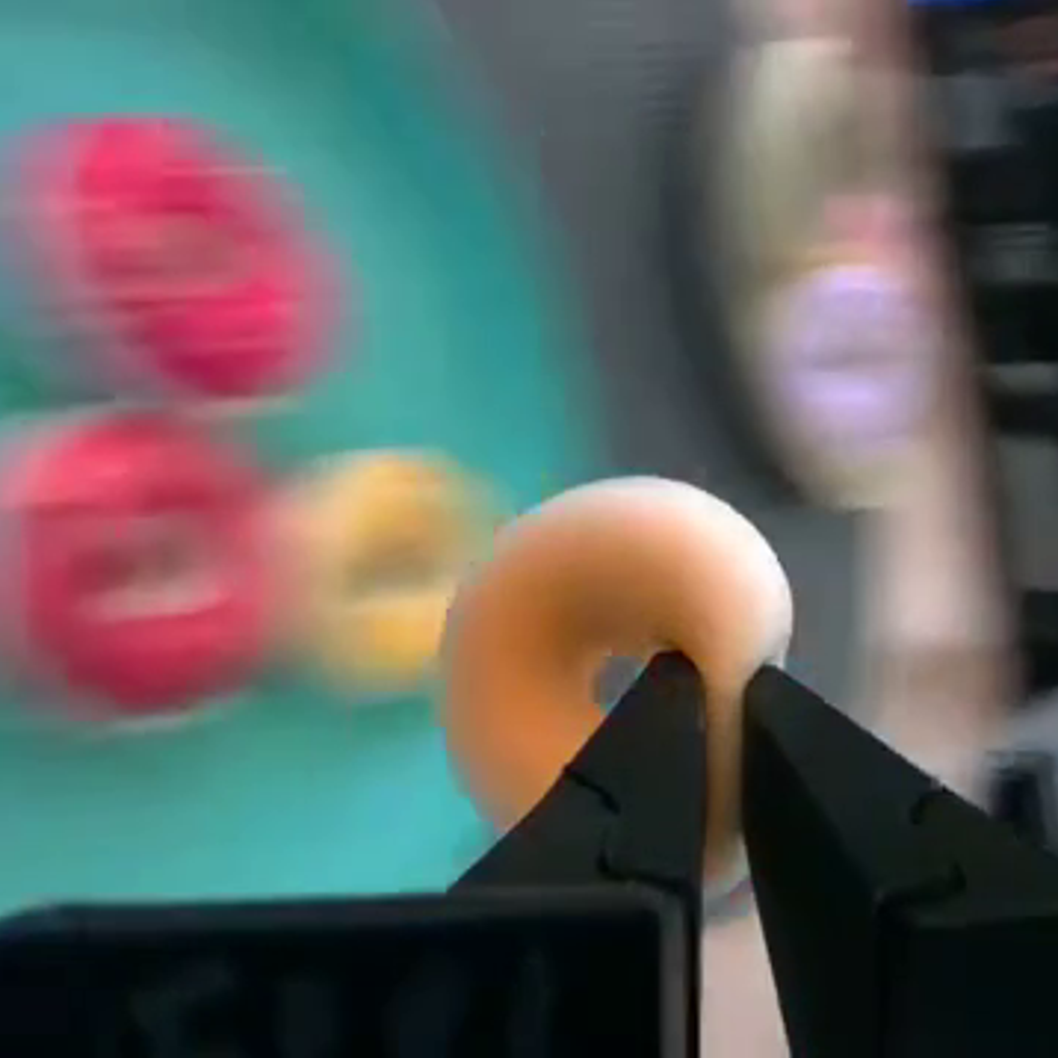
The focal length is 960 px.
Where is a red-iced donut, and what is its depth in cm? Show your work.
Pixel: (178, 270)
Opposite edges: (172, 122), (172, 394)
Size in the image = 394 - 122 = 272 px
Actual size: about 4.3 cm
Depth = focal length * actual size / size in the image = 960 * 4.3 / 272 = 15.2 cm
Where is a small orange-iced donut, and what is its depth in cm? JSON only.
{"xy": [630, 571], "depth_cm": 11.0}
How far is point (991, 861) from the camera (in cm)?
6.3
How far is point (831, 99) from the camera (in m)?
0.338
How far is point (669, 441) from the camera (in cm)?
30.4
